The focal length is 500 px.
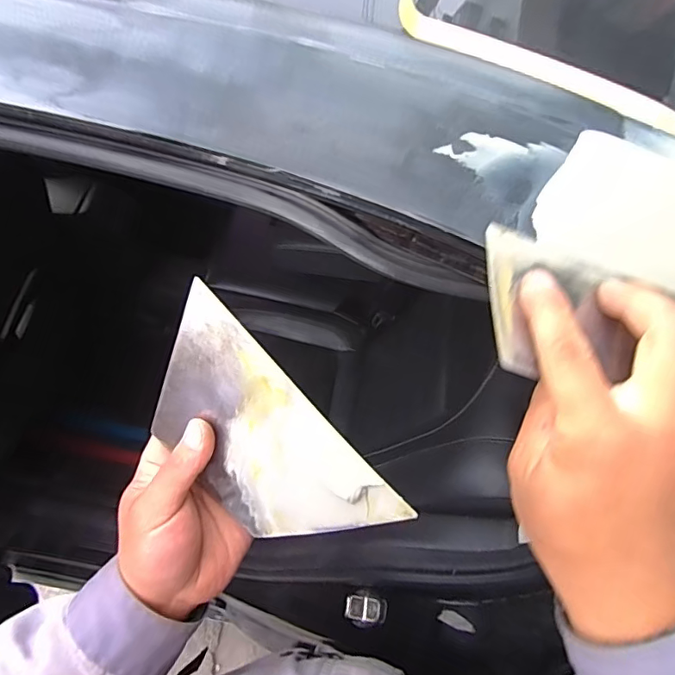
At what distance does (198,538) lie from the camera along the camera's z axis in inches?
12.36

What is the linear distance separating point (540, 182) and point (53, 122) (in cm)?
27.2

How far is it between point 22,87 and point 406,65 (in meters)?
0.205

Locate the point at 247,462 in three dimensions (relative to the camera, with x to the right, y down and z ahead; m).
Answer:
(-0.056, 0.079, 0.311)

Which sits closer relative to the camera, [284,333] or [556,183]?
[556,183]

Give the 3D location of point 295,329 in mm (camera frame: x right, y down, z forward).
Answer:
(-100, -16, 1191)

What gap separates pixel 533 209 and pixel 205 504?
272 mm

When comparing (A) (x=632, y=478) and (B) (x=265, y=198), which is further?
(B) (x=265, y=198)

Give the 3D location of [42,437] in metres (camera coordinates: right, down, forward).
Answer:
(-0.714, 0.244, 1.205)

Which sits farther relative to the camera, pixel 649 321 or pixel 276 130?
pixel 276 130

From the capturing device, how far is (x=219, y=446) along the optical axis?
0.312 metres

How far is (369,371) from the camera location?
40.75 inches

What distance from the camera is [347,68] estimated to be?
0.834 feet

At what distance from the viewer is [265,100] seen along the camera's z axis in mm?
262

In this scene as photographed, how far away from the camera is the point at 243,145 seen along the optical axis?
271 millimetres

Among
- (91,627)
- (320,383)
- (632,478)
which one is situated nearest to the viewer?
(632,478)

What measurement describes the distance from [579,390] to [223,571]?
251mm

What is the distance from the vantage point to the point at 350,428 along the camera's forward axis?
1.075 m

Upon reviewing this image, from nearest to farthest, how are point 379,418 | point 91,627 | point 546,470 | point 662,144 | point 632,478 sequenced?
point 632,478 < point 546,470 < point 662,144 < point 91,627 < point 379,418

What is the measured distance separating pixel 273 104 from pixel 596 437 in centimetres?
21.9

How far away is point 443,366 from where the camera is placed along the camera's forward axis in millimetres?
748

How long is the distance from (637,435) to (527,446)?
53 mm

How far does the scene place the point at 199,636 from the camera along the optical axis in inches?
50.98
